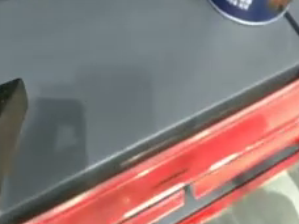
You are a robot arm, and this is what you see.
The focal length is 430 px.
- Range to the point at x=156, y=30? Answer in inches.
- Approximately 11.3 in.
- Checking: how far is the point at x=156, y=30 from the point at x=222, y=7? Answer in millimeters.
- Approximately 48 mm.
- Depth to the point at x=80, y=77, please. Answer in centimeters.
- Approximately 26.7 cm.
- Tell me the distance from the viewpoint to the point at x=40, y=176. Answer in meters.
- Approximately 0.239 m.
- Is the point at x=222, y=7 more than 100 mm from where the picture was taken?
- Yes.
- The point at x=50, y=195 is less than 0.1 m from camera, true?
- No.
